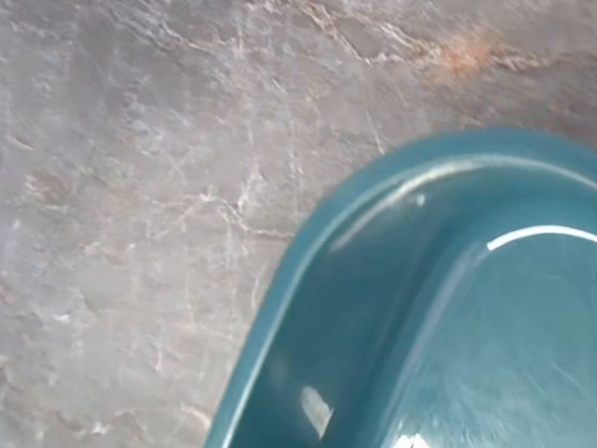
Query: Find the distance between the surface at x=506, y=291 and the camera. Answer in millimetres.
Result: 167 millimetres
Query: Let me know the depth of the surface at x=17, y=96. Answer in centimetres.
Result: 26.1 centimetres
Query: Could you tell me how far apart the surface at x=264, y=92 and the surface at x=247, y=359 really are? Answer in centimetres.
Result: 9.5 centimetres
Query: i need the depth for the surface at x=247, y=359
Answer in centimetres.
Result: 13.6 centimetres
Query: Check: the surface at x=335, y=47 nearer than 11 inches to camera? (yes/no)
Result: yes
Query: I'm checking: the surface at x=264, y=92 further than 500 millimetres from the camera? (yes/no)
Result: no
